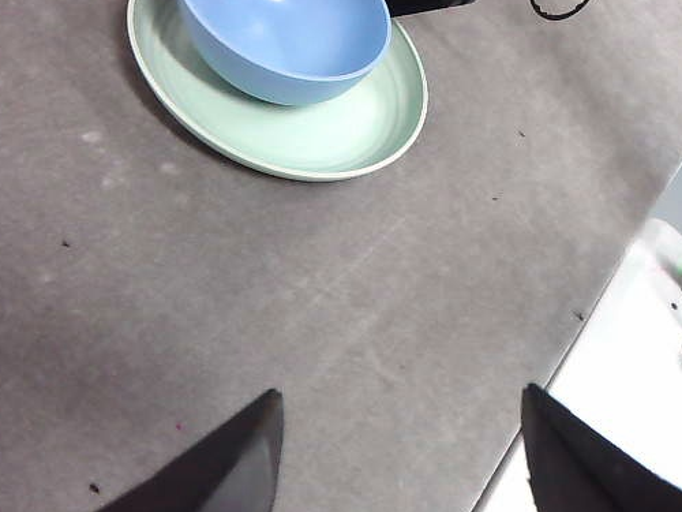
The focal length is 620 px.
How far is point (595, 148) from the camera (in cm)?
54.7
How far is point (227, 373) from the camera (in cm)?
32.2
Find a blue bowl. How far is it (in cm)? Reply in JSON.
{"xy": [283, 12], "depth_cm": 44.8}
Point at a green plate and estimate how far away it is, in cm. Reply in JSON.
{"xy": [341, 138], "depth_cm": 42.5}
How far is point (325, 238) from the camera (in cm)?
38.7
